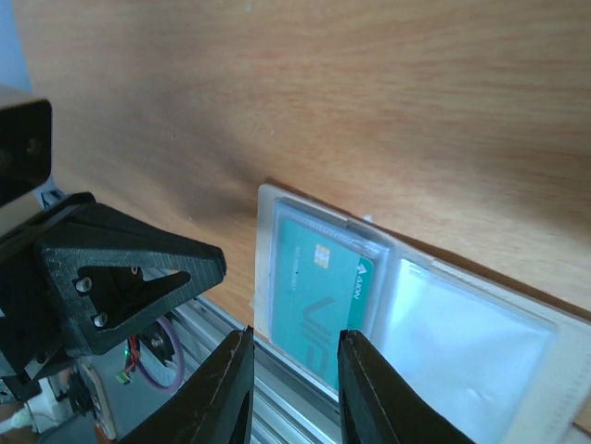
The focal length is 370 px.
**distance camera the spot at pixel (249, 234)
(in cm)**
22.9 centimetres

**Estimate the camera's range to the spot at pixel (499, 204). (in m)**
0.123 metres

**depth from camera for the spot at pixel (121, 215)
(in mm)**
187 millimetres

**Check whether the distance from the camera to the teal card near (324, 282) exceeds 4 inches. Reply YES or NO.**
YES

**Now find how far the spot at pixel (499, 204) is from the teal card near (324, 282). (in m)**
0.087 metres

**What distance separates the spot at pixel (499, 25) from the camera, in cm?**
10.9 centimetres

